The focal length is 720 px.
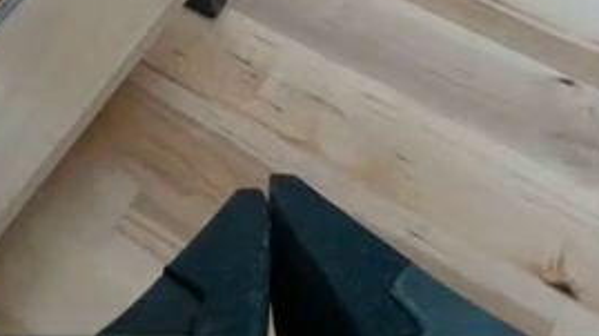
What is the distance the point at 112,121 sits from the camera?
12.90 inches

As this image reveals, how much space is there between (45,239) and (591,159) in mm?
235

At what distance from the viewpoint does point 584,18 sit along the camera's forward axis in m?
0.345

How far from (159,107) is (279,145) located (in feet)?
0.191

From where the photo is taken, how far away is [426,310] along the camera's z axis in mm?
69

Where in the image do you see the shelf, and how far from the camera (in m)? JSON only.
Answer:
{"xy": [61, 18], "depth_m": 0.292}

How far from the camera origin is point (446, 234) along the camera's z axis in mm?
315

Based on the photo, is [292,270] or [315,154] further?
[315,154]

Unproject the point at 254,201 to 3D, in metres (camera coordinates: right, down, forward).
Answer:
(-0.006, 0.004, 0.096)

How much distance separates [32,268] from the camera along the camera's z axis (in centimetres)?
30.7

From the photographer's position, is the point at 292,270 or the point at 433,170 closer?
the point at 292,270

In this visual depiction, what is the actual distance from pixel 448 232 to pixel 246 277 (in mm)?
250

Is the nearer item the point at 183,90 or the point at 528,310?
the point at 528,310

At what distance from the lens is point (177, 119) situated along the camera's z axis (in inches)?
12.93

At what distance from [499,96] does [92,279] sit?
0.194 metres

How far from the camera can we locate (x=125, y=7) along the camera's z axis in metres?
0.294

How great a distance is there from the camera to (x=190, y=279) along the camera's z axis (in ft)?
0.239

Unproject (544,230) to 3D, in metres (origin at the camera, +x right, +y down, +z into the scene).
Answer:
(0.098, 0.024, 0.316)
